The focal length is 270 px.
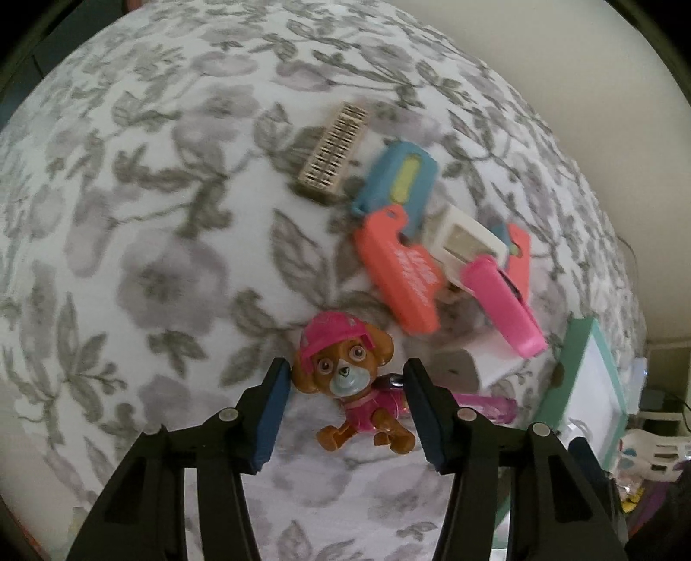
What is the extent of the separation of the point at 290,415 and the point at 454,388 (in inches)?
3.54

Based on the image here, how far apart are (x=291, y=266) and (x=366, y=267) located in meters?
0.04

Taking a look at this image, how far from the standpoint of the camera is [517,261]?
6.18 inches

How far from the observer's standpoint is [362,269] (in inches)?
5.81

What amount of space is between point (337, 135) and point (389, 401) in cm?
15.0

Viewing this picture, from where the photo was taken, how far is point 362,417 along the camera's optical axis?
0.351 ft

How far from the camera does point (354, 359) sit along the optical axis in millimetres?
105

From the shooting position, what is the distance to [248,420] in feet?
0.24

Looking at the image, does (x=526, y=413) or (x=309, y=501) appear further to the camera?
(x=526, y=413)

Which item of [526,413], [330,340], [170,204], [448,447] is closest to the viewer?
[448,447]

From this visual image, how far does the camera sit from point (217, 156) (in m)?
0.13

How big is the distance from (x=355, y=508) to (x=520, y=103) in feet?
1.59

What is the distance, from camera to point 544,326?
184 mm

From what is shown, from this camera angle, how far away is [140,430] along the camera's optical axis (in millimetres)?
104

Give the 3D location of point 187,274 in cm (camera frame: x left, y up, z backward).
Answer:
(8.3, 1.2, -12.3)

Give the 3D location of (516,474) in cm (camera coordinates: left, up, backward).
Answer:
(-5.2, -5.3, -5.4)

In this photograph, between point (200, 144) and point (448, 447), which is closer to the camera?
point (448, 447)

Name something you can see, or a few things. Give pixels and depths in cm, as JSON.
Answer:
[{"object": "gold patterned bar", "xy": [334, 151], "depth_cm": 13.9}, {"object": "blue clip", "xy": [397, 181], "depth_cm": 14.4}]
